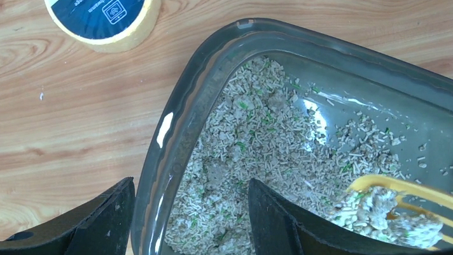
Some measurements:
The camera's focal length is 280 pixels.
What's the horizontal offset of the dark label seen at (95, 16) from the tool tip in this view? Left 3 in
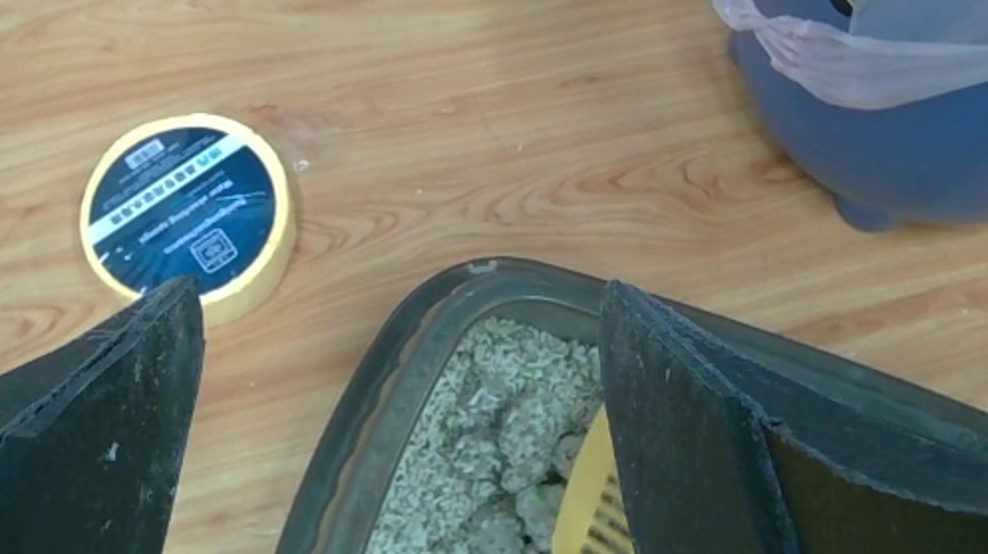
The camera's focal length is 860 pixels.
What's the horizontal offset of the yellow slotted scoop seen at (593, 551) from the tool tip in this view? Right 3 in
